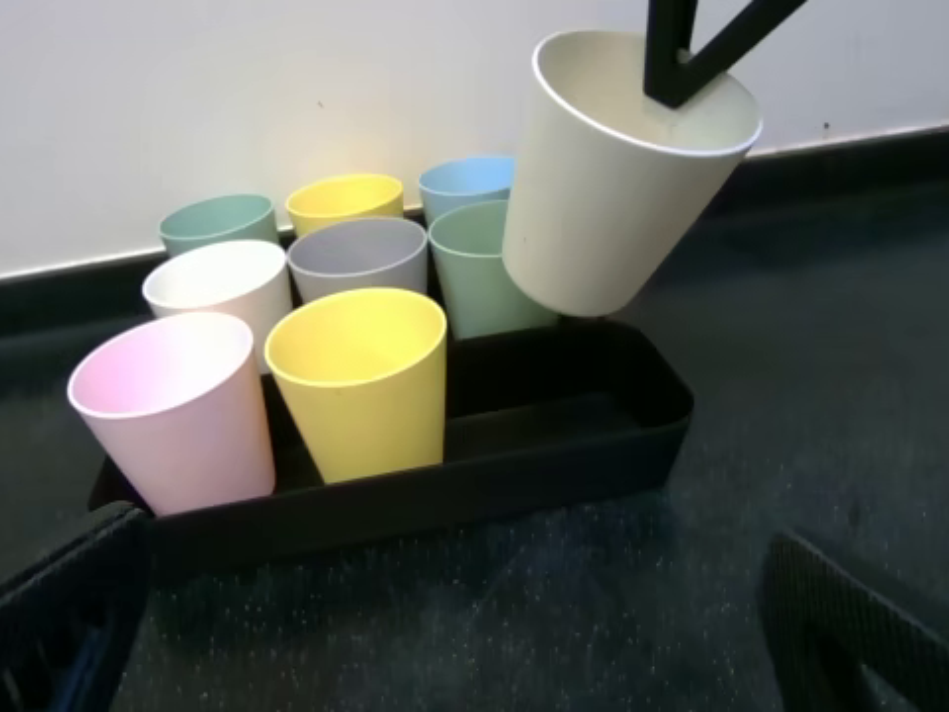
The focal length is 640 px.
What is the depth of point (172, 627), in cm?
25.7
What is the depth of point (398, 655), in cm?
23.5
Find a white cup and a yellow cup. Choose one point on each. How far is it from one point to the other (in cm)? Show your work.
White cup: at (625, 159), depth ≈ 19.2 cm
Yellow cup: at (358, 345), depth ≈ 29.3 cm
Offset in the image plane ≈ 10.5 cm
Depth offset = 29.3 − 19.2 = 10.1 cm
Total distance = √(offset in the image plane² + depth offset²) = √(10.5² + 10.1²) = 14.6 cm
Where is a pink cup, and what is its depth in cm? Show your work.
Pixel: (194, 356)
Opposite edges: (152, 324), (187, 508)
Apparent span = √((187 − 152)² + (508 − 324)²) = 187 px
Actual span ≈ 8.4 cm
Depth = focal length × actual span / apparent span = 640 × 8.4 / 187 = 28.7 cm
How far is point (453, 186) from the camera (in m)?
0.431
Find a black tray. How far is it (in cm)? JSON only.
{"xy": [568, 396], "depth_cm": 35.0}
